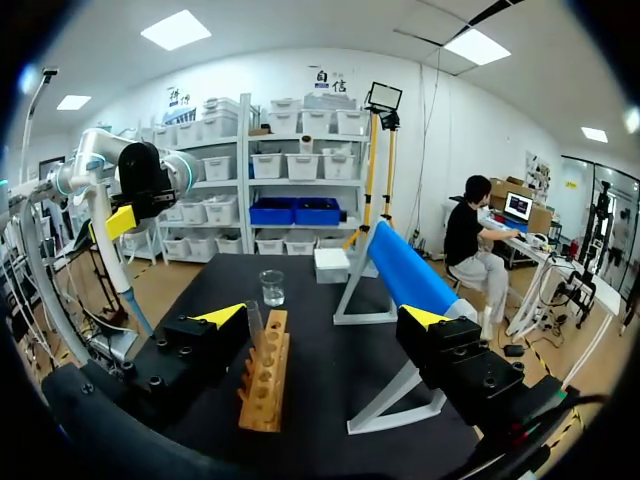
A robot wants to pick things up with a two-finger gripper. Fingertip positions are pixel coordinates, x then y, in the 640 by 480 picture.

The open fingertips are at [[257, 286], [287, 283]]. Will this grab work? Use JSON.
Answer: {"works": true}

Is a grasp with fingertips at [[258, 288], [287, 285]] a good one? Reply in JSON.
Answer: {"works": true}

